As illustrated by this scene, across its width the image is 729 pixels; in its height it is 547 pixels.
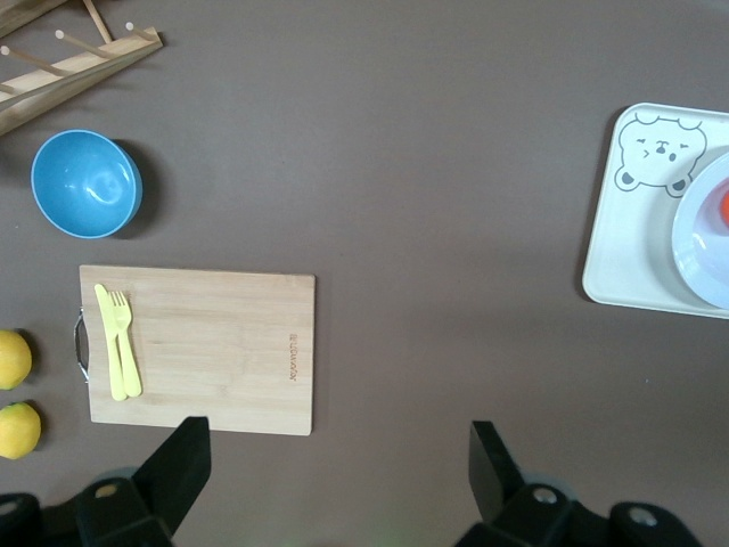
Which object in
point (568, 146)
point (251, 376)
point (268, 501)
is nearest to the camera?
point (568, 146)

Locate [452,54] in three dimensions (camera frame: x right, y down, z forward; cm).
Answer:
(10.9, -29.0, 56.7)

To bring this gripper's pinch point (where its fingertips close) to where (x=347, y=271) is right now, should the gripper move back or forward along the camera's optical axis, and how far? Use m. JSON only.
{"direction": "forward", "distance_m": 0.455}

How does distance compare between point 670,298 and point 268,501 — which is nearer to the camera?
point 670,298

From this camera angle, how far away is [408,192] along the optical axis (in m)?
0.599

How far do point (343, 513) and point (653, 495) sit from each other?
47.5 centimetres

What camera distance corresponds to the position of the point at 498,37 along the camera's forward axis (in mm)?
563

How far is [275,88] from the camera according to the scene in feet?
1.896

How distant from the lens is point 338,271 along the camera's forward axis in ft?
2.031

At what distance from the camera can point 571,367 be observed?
0.636 m

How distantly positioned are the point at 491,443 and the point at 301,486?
62.5cm

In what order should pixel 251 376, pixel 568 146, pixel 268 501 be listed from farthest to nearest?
pixel 268 501 > pixel 251 376 > pixel 568 146

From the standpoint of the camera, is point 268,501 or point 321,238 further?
point 268,501

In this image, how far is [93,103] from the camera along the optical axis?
0.587 metres

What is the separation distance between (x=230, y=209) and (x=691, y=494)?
803mm

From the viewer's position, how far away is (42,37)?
576mm

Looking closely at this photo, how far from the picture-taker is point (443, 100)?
577mm

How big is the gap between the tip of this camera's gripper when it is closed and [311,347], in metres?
0.470

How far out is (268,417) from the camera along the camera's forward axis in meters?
0.648

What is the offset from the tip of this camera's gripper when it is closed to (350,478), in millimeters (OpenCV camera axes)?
(-17, 243, 509)

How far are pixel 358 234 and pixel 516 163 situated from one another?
23.3 cm

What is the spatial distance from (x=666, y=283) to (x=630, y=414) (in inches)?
7.85

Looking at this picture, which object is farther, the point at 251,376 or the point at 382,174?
the point at 251,376

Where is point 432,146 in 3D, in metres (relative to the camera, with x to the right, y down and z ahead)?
(0.086, -0.176, 0.588)

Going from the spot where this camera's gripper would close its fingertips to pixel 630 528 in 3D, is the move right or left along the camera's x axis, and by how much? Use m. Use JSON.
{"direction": "right", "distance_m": 0.066}

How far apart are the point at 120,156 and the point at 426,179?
1.316 feet

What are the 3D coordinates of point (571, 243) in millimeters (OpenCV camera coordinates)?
(280, -48, 607)
